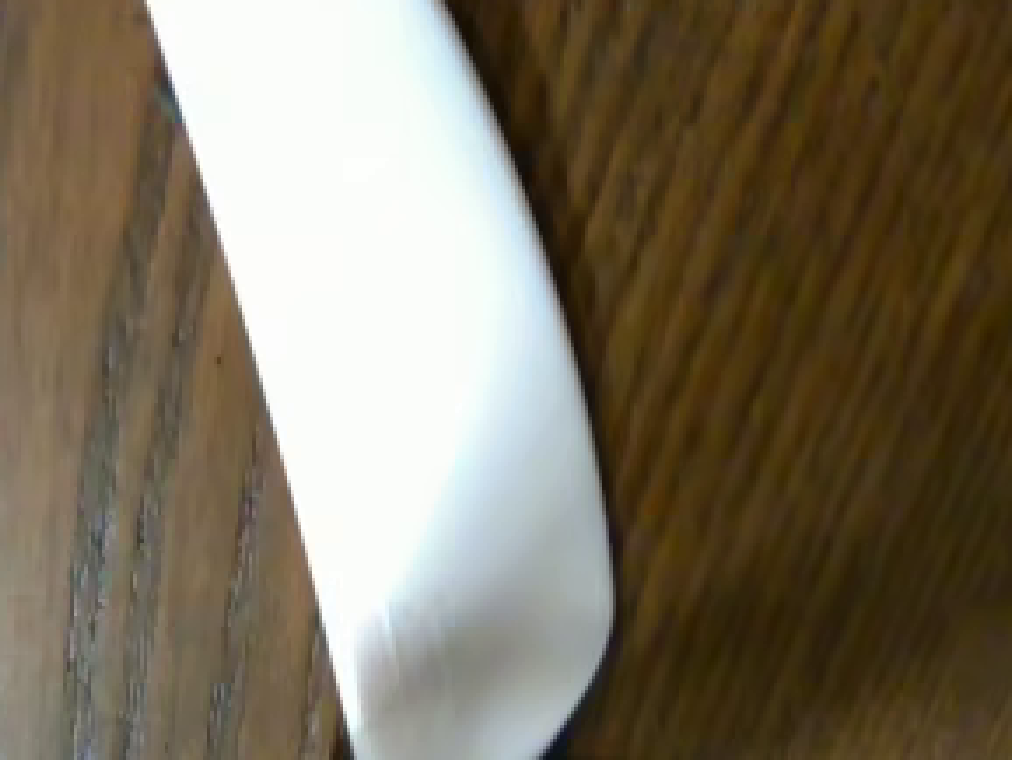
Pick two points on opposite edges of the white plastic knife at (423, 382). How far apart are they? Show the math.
Actual size ≈ 2.2 cm
Endpoints: (273, 422), (567, 344)
Size in the image = √((567 − 273)² + (422 − 344)²) = 304 px
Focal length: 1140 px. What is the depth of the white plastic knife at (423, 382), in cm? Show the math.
Depth = focal length × actual size / size in the image = 1140 × 2.2 / 304 = 8.2 cm
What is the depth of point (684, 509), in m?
0.088
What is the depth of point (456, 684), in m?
0.091
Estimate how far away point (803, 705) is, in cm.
9.6
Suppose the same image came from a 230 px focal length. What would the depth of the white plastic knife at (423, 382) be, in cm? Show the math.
Depth = focal length × actual size / size in the image = 230 × 2.2 / 304 = 1.7 cm
